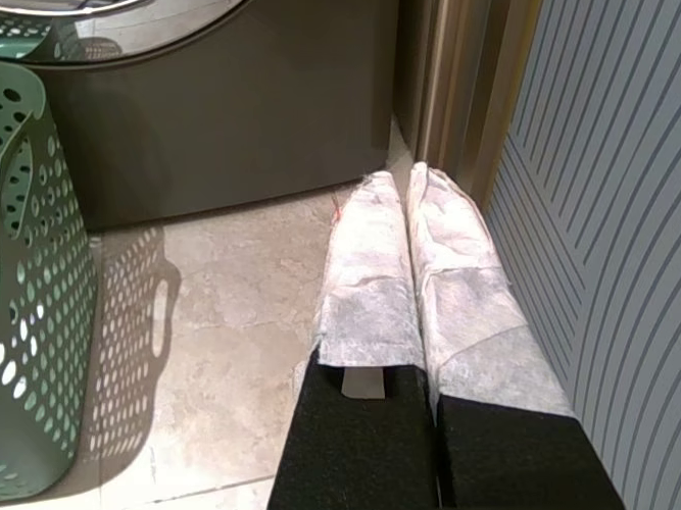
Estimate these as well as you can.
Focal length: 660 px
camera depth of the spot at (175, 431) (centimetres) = 75.0
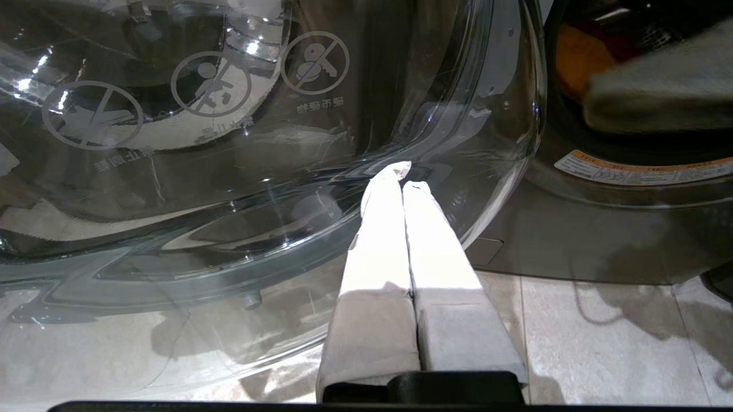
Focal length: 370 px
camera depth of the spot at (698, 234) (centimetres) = 60.6
